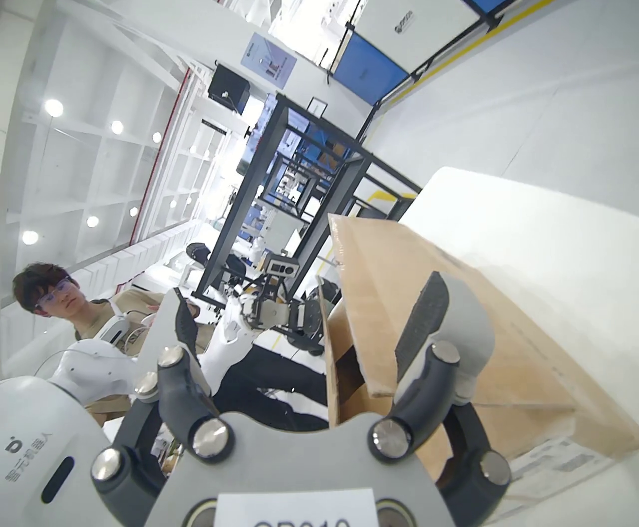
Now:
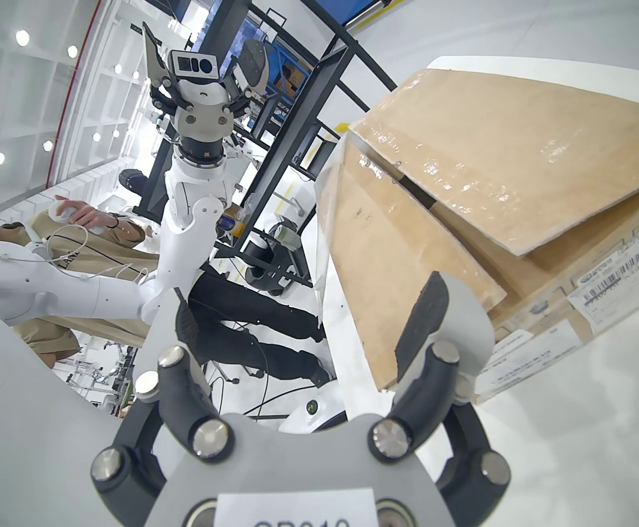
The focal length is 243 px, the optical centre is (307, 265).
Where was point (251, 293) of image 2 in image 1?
[287, 362]
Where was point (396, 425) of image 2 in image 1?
on the gripper
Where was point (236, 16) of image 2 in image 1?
[275, 136]
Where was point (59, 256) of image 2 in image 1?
[129, 327]
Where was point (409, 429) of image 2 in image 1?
on the gripper
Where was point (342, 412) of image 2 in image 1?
hidden
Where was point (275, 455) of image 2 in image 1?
on the gripper
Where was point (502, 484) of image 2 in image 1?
on the gripper
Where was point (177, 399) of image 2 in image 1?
on the gripper
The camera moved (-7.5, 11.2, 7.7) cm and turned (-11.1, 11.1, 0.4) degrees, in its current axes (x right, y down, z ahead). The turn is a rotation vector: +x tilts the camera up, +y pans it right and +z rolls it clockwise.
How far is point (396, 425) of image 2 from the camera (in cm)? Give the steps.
Match in image 1: it moves with the camera, so can't triangulate
Estimated depth ≈ 5.9 cm
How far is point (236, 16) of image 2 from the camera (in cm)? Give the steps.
Match in image 1: (275, 136)
Lens distortion: too large to triangulate
Estimated depth ≈ 66.4 cm
